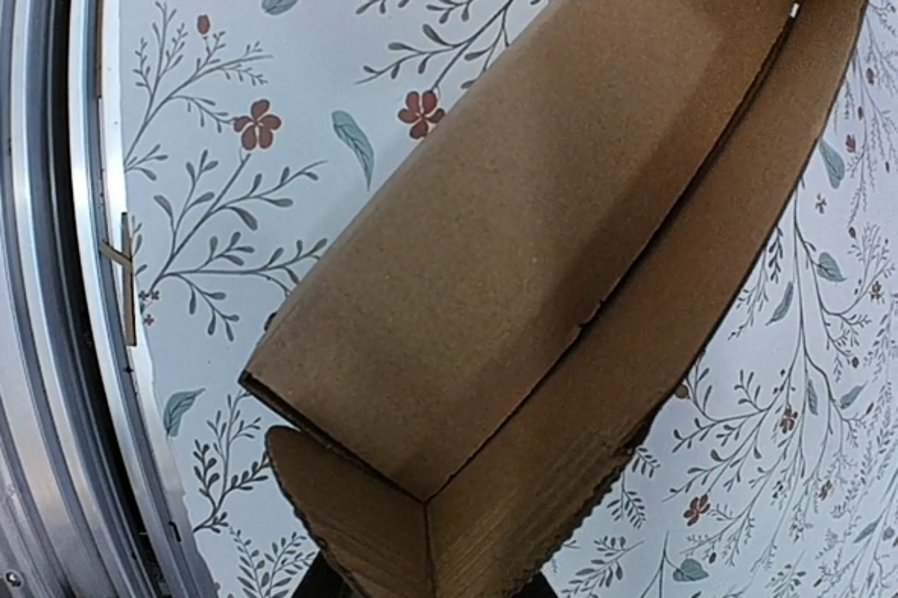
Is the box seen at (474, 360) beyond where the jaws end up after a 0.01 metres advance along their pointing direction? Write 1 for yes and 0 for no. 1
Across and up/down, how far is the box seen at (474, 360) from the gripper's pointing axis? right 12 millimetres; up 23 millimetres
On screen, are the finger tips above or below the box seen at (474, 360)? below
